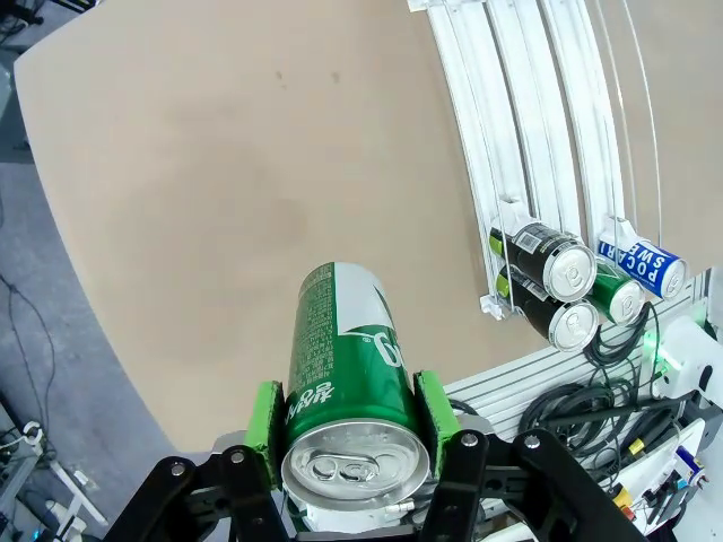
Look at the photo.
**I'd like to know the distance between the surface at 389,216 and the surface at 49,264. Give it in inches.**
57.9 inches.

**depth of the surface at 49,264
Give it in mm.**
1254 millimetres.

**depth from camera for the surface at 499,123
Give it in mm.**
415 millimetres.

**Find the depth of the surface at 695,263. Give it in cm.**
53.2 centimetres.

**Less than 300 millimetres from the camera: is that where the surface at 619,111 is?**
No.

